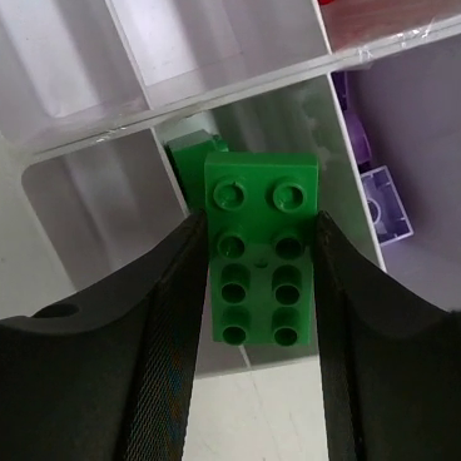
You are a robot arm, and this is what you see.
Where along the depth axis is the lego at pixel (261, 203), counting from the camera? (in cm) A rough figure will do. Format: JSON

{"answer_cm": 14}

